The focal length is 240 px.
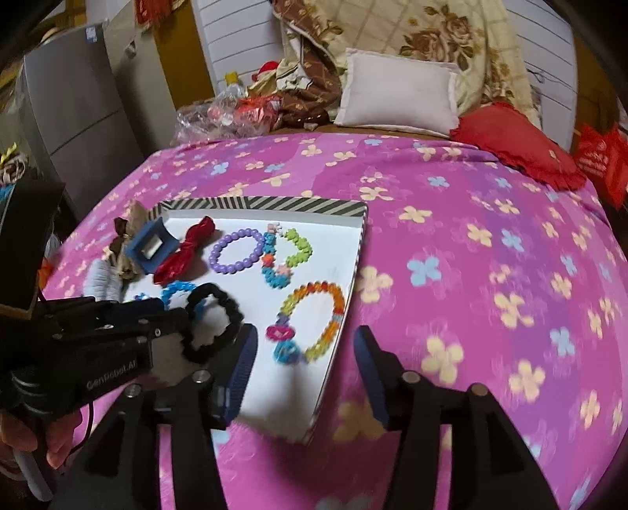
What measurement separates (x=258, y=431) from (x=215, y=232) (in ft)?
0.813

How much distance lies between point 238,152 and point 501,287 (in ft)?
1.971

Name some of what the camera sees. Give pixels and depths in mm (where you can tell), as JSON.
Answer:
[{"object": "rainbow bead bracelet", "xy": [314, 321]}, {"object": "black scrunchie", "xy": [214, 321], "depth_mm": 212}, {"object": "red cushion", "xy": [514, 144]}, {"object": "white pillow", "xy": [397, 93], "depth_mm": 576}]

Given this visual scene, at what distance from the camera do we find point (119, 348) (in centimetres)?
8.9

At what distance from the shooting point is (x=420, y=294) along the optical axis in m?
0.199

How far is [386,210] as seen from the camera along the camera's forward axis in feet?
0.944

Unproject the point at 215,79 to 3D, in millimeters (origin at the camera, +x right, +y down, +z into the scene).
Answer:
(-453, -982, 898)

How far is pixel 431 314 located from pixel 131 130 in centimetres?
163.0

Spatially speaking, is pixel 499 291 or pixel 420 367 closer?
pixel 420 367

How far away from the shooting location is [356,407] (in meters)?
0.147

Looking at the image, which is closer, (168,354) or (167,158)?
(168,354)

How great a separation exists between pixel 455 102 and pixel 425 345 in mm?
829

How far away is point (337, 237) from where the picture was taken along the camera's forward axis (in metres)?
0.261

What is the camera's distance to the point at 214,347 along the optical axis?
0.185m

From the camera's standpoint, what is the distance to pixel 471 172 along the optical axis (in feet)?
1.107

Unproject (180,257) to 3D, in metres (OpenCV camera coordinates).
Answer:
(-0.142, -0.013, 0.252)

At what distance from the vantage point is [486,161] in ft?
1.200

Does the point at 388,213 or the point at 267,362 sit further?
the point at 388,213
